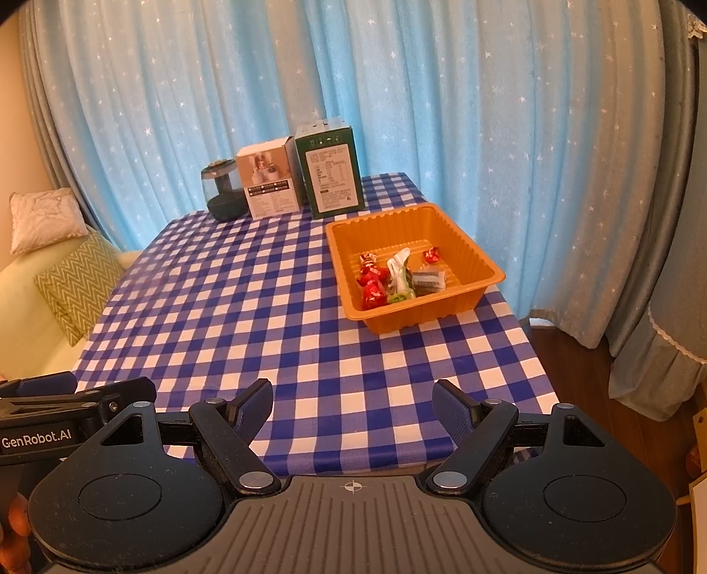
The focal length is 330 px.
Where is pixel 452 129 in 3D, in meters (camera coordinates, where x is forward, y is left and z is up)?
(0.849, -0.297, 0.524)

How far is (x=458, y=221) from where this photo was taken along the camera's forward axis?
104.6cm

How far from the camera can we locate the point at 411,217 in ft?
1.940

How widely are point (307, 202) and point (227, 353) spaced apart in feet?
1.725

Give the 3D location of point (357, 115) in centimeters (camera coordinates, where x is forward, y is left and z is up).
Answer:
(89.6, -1.5, 58.5)

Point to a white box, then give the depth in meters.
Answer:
(267, 179), 0.757 meters

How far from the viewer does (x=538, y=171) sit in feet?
2.807

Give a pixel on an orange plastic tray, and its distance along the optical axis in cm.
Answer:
[482, 260], 43.3 cm

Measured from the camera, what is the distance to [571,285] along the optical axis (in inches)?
44.53

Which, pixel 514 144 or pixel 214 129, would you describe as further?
pixel 214 129

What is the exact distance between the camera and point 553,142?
2.577 feet

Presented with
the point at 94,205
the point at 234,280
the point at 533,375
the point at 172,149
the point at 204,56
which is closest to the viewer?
the point at 533,375

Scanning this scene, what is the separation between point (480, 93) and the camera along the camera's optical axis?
748mm

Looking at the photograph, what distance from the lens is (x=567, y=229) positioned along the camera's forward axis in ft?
3.268

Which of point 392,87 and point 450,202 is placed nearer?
point 392,87

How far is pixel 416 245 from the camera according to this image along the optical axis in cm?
60.2

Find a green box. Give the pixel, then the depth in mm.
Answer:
[330, 170], 680 mm

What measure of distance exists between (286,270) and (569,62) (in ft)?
3.244

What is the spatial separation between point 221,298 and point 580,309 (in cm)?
131.5

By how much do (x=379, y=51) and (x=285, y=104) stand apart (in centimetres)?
31.1
